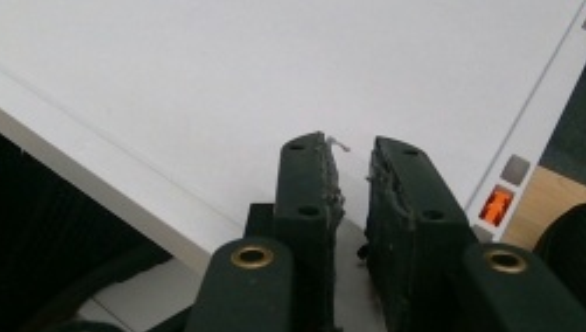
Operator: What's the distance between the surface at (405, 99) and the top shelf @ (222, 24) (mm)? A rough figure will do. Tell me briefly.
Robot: ~64 mm
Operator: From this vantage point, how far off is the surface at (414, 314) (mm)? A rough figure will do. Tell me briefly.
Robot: I'd say 75 mm.
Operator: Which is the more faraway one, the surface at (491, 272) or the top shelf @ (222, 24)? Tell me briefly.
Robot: the top shelf @ (222, 24)
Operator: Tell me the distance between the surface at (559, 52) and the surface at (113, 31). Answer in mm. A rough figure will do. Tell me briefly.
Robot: approx 139 mm
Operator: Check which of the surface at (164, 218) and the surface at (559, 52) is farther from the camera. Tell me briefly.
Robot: Probably the surface at (559, 52).
